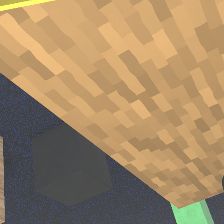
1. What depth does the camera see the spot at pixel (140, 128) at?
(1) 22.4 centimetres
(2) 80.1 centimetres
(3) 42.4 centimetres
2
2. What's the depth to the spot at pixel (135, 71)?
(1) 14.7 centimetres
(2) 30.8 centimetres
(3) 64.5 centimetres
3
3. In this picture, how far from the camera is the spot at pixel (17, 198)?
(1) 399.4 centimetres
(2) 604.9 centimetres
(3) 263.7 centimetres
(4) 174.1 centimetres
3
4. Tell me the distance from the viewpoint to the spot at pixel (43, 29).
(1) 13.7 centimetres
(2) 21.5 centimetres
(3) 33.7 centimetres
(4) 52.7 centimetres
4
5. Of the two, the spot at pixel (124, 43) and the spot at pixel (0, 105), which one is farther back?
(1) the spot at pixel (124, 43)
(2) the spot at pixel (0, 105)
2
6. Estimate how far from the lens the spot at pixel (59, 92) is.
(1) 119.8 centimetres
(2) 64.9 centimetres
2
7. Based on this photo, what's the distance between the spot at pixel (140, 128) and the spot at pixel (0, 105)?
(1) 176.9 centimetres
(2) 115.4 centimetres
2
